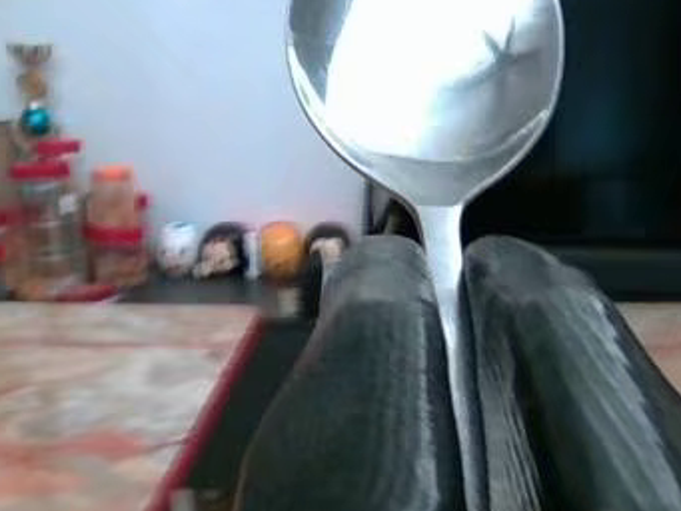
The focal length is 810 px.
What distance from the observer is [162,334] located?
2.761 feet

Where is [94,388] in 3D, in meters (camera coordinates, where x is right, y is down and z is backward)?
(-0.211, 0.115, -0.679)

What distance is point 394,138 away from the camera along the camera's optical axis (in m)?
0.114

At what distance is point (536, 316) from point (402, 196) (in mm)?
41

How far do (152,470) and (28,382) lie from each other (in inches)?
9.07

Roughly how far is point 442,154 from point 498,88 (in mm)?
13

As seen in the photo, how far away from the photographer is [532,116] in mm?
114

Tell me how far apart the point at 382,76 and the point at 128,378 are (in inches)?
24.87

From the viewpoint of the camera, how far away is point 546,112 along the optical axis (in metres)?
0.114

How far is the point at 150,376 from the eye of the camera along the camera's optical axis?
707mm

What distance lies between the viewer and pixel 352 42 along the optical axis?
11.6 cm

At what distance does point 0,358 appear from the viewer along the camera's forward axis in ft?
2.525

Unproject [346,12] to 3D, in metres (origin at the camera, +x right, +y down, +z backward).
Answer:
(0.001, -0.034, -0.116)

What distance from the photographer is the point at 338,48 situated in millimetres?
116

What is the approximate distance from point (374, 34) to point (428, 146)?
1.8 cm

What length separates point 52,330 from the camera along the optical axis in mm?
856

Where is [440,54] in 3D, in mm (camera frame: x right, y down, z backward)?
(14, -28, -116)
